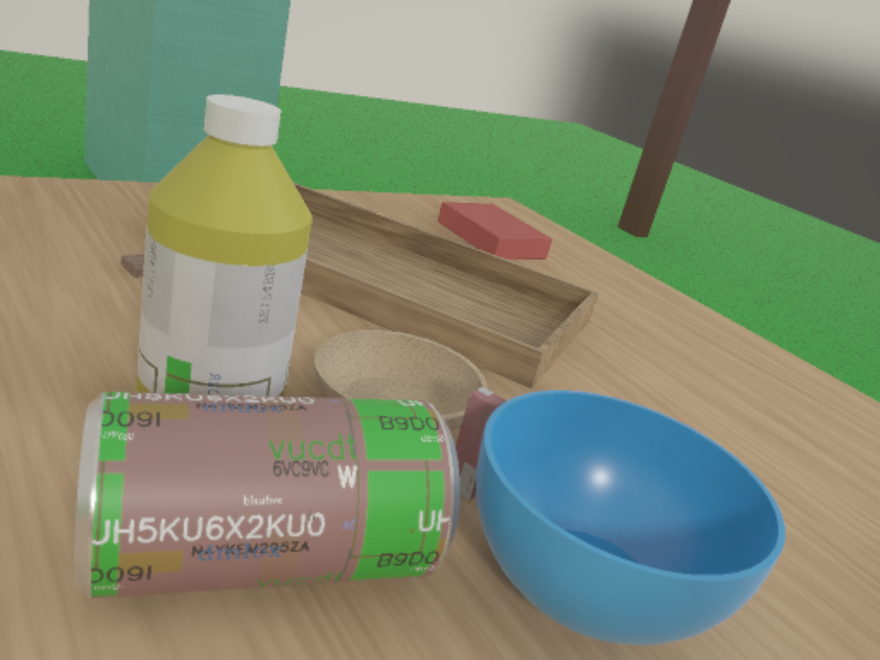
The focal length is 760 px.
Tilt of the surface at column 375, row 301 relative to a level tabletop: 90°
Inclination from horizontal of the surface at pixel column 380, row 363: 42°
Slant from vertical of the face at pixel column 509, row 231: 88°
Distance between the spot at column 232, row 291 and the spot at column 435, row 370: 141 mm
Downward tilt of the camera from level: 24°
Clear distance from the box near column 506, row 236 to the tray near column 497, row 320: 60 mm
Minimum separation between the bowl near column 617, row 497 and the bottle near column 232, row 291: 105 mm
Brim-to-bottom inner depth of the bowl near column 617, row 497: 54 mm
